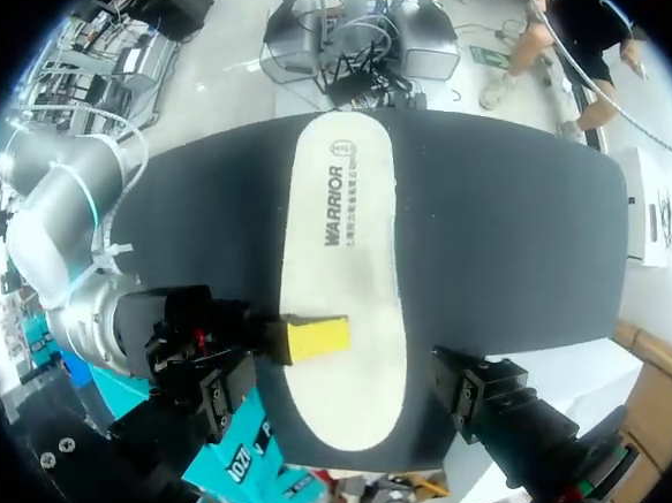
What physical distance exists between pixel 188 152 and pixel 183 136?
113.5 cm

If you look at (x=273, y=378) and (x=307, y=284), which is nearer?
(x=307, y=284)

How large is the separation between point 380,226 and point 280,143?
9.61 inches

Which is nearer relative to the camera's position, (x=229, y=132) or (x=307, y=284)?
(x=307, y=284)

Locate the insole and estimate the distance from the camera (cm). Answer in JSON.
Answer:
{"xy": [339, 260], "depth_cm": 14.8}

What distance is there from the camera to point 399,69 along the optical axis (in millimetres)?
787

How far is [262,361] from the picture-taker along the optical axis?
0.36 m

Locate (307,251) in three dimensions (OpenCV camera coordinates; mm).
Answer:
(-18, 0, 149)

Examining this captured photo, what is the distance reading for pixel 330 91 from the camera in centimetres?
86.9

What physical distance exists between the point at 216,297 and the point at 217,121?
115.6 cm

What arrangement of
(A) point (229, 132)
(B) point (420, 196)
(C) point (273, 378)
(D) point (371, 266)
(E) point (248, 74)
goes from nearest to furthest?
1. (D) point (371, 266)
2. (B) point (420, 196)
3. (A) point (229, 132)
4. (C) point (273, 378)
5. (E) point (248, 74)

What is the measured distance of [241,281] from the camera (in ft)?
1.15

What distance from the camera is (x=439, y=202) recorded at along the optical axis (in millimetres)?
294

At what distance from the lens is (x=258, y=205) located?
33.1cm

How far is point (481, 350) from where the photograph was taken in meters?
0.31

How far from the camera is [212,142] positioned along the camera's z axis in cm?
33.3

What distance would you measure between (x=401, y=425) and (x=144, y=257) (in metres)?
0.59

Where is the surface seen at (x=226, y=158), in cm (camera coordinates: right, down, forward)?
(-16.9, -14.6, 33.2)
